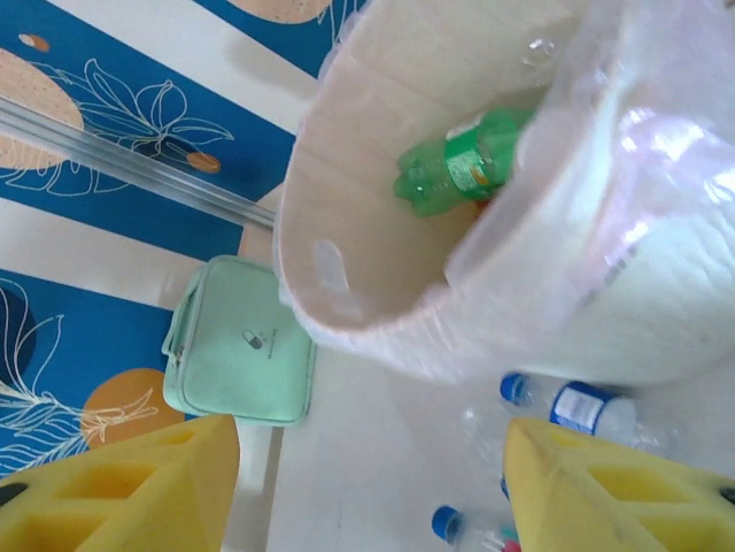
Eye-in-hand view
(1) Compute the depth of the bin located at (345, 247) in camera coordinates.
(A) 36.6 centimetres
(B) 22.1 centimetres
(C) 60.7 centimetres
Solution: (A)
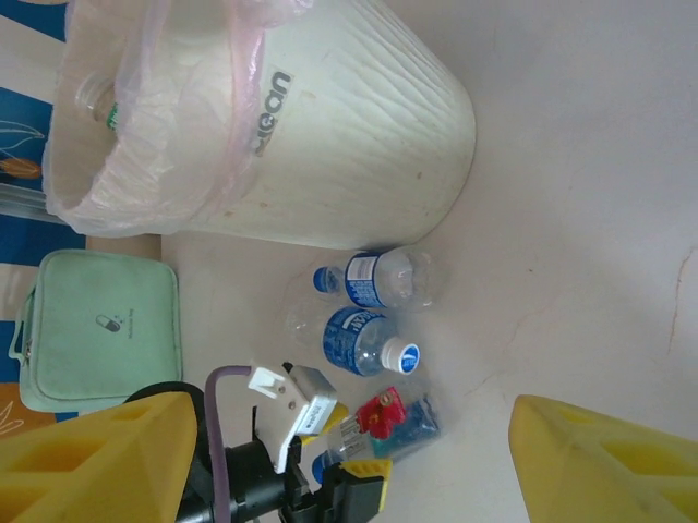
(2) Compute the depth of the blue-label bottles located at (366, 344) in camera coordinates.
(A) 27.8 centimetres
(B) 19.0 centimetres
(C) 40.6 centimetres
Solution: (C)
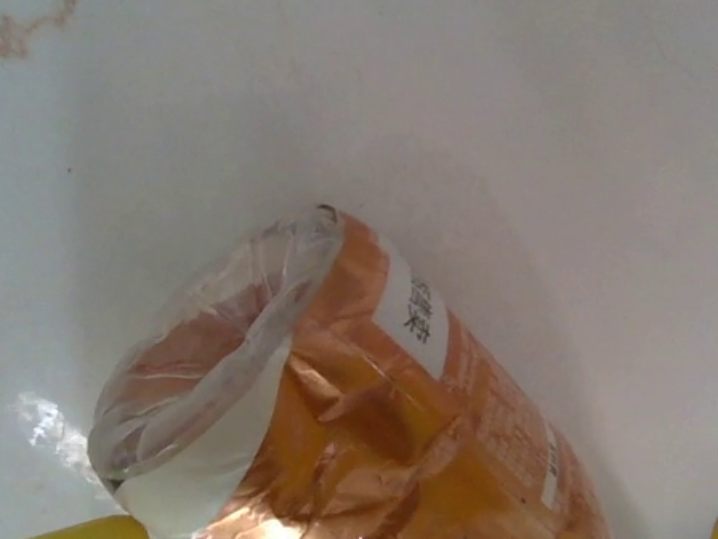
(3) Compute the depth of point (494, 405) in camera coordinates.
(A) 10.0 centimetres
(B) 21.0 centimetres
Solution: (A)
